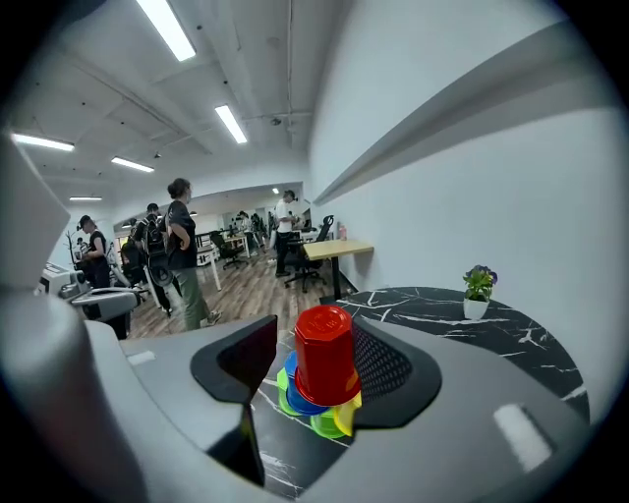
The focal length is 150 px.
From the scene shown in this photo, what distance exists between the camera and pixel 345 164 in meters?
1.307

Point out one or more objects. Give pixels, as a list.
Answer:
- red cup (324, 364)
- blue cup (295, 396)

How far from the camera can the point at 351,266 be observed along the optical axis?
2.004m

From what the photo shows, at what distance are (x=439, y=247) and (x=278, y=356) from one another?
835 millimetres

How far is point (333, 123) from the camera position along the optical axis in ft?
4.582

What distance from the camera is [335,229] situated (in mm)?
2576

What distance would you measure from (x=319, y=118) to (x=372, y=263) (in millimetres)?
2308

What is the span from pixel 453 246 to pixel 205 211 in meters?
5.989

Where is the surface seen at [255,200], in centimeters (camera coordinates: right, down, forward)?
(-199.1, -148.7, 458.0)

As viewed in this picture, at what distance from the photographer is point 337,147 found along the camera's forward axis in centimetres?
144.4

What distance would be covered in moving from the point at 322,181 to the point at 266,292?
202.6 cm

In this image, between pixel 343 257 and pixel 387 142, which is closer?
pixel 387 142

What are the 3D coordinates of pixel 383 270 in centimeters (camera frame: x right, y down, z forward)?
(59.2, 21.5, 120.2)

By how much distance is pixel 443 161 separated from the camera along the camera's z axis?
50.6 cm

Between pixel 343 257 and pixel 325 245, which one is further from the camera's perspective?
pixel 343 257

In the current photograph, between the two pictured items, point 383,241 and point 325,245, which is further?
point 325,245

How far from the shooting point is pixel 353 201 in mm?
1669

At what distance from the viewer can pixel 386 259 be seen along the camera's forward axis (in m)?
1.142
